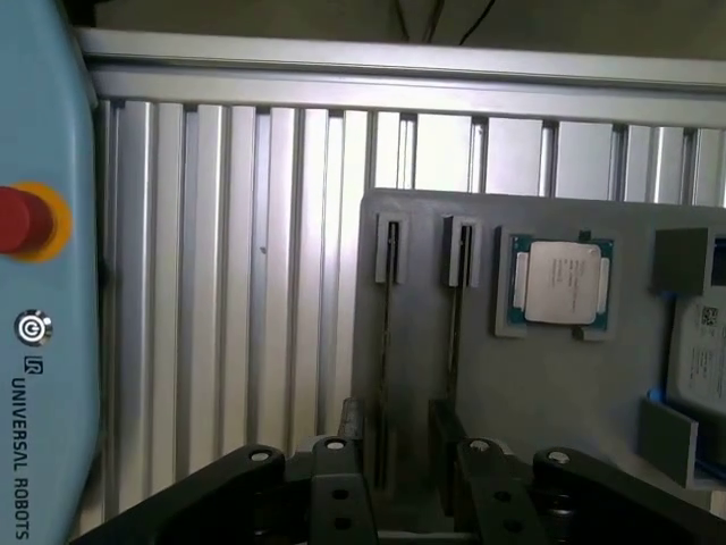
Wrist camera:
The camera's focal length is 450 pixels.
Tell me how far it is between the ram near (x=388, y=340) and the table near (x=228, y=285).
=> Best guess: 3.7 in.
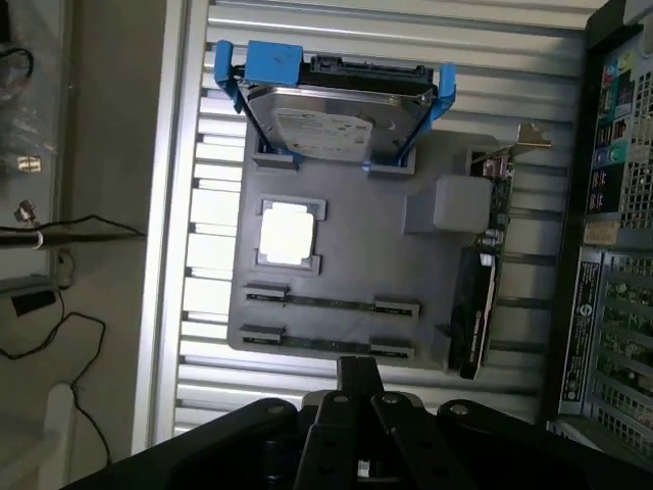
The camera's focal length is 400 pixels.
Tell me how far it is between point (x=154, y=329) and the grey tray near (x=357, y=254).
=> Best guess: 7.6 in.
